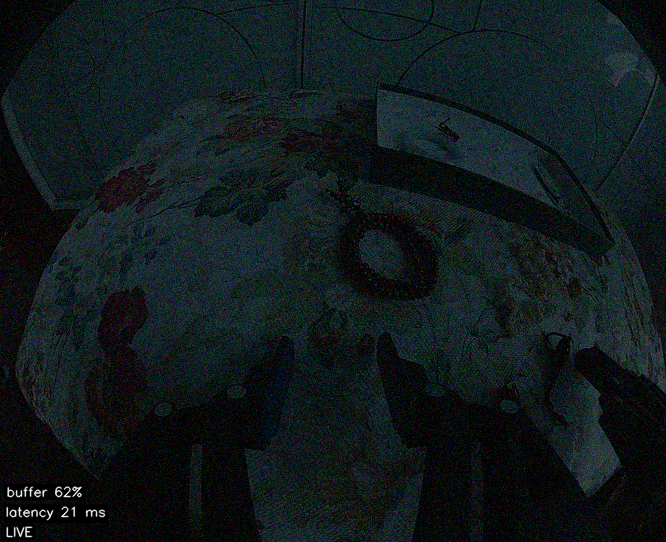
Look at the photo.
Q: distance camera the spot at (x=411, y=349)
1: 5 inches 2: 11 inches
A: 1
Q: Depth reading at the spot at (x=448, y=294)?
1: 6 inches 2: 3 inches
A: 1
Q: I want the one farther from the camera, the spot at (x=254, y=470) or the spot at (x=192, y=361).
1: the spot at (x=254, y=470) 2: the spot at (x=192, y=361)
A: 2
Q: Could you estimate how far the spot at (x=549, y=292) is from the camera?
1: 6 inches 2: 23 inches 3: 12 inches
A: 1
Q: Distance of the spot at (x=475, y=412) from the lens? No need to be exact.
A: 3 inches
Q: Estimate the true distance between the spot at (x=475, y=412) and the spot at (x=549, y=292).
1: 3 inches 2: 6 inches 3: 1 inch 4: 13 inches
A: 2
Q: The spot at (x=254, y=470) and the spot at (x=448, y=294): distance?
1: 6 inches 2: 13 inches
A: 1
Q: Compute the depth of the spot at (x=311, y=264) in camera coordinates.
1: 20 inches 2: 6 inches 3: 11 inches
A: 2
